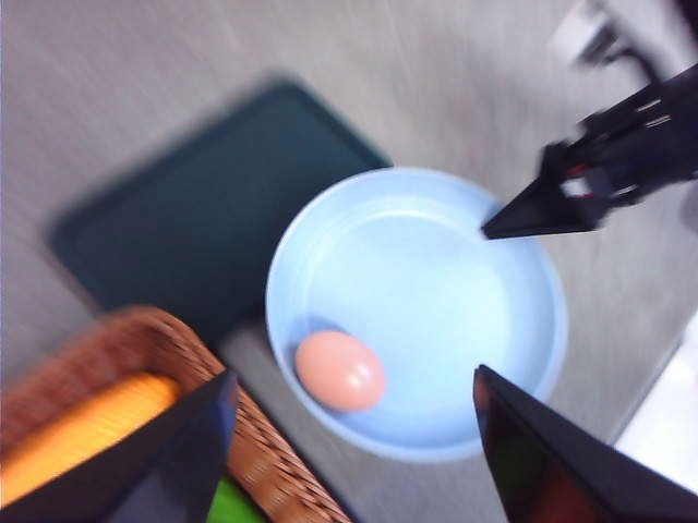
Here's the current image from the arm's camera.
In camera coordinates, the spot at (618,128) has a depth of 12.1 inches.
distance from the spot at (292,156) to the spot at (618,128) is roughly 10.7 inches
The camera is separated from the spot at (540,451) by 3.5 inches.
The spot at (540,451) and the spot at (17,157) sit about 19.1 inches from each other.
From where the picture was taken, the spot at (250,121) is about 18.5 inches away.
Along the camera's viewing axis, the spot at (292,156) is 18.1 inches out.
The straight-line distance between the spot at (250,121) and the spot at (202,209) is 4.1 inches.
